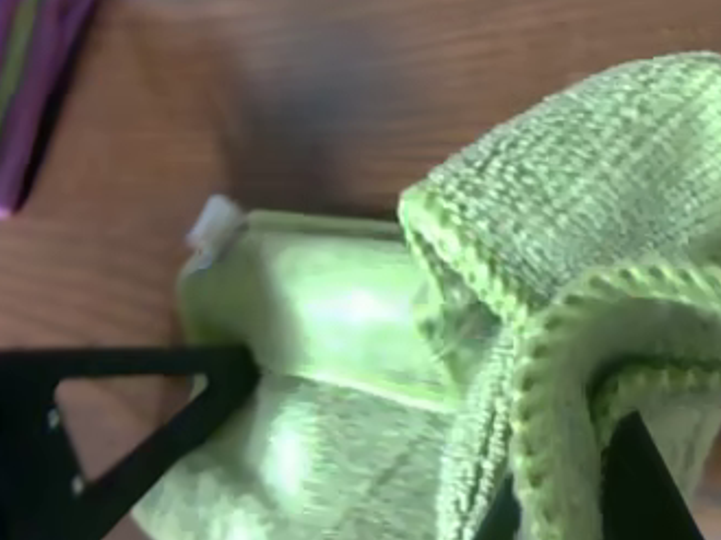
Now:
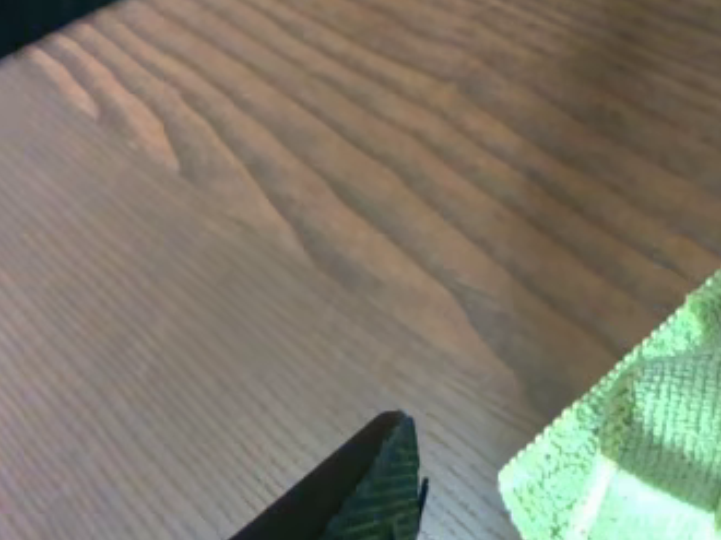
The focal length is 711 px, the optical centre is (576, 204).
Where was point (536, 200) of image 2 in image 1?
[141, 320]
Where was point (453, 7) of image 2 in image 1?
[87, 221]
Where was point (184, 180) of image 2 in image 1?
out of view
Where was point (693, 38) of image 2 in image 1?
[197, 187]
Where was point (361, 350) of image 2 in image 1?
hidden
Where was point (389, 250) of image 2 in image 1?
[79, 387]
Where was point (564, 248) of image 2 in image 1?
[158, 341]
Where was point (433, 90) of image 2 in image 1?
[85, 278]
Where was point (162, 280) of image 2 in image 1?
out of view
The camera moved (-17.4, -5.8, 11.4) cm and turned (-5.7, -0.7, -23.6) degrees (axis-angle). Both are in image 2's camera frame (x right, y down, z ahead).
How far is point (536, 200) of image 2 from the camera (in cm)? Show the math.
Match in image 1: (141, 320)
Lens distortion: small
Corrected for the turn = (141, 320) rotated by (5.7, 0.7, 23.6) degrees = (156, 70)
Parallax in x = 156 - 536 = -380 px
Pixels from centre = 156 - 576 = -420 px
Depth = (focal length · move right - pixels from centre · move ahead) / parallax = (711 · (-17.4) - (-420) · 11.4) / (-380) = (-12371.4 - (-4788)) / (-380) = -7583.4 / (-380) = 20.0 cm
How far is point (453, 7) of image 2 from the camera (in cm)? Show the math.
Match in image 1: (87, 221)
Lens distortion: small
Corrected for the turn = (87, 221) rotated by (5.7, 0.7, 23.6) degrees = (140, -45)
Parallax in x = 140 - 453 = -313 px
Pixels from centre = 140 - 576 = -436 px
Depth = (focal length · move right - pixels from centre · move ahead) / parallax = (711 · (-17.4) - (-436) · 11.4) / (-313) = (-12371.4 - (-4970.4)) / (-313) = -7401 / (-313) = 23.6 cm
